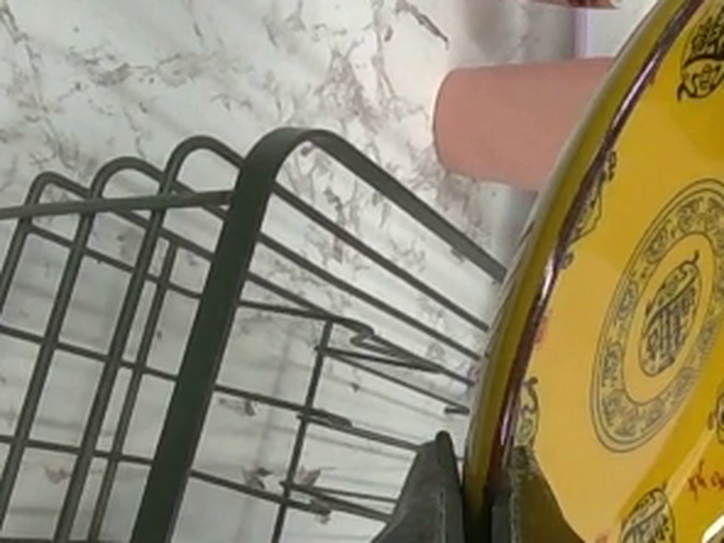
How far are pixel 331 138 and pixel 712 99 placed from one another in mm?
109

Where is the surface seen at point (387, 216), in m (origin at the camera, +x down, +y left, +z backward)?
(-0.029, -0.015, -0.509)

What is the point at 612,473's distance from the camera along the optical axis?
0.182m

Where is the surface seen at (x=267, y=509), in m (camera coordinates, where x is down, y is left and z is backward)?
(0.110, 0.043, -0.445)

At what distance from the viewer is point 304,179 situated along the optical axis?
0.443 meters

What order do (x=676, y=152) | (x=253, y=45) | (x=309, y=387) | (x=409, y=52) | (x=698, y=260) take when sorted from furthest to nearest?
1. (x=409, y=52)
2. (x=309, y=387)
3. (x=253, y=45)
4. (x=698, y=260)
5. (x=676, y=152)

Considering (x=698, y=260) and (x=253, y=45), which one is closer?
(x=698, y=260)

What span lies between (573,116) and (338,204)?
131 millimetres

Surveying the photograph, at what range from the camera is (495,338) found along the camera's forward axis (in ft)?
0.379

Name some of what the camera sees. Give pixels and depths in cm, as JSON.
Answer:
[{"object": "cup", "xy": [514, 121], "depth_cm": 51.1}]

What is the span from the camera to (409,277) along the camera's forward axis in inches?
21.07

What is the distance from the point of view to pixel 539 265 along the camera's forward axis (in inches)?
4.49

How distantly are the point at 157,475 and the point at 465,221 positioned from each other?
394 mm

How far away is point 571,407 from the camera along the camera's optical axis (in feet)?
0.526

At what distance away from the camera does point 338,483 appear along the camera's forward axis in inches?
19.59

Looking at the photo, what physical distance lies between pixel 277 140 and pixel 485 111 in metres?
0.307

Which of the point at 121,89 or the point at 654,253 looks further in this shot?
the point at 121,89

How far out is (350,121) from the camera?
1.538 feet
